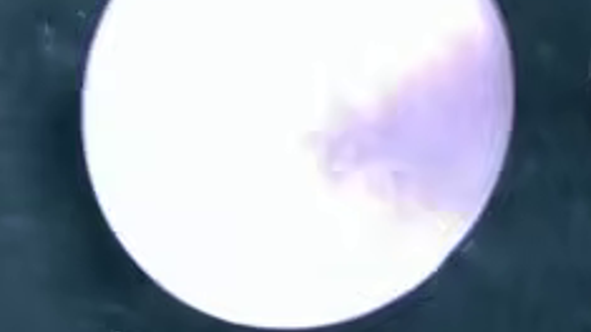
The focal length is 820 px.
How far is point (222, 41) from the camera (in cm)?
11.5
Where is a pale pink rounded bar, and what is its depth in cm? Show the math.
Position in the image: (300, 101)
Edges: (84, 108), (511, 108)
Span in the image = 511 - 84 = 427 px
True span: about 6.2 cm
Depth = focal length * true span / span in the image = 820 * 6.2 / 427 = 11.9 cm
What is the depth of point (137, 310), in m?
0.16
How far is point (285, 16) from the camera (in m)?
0.11
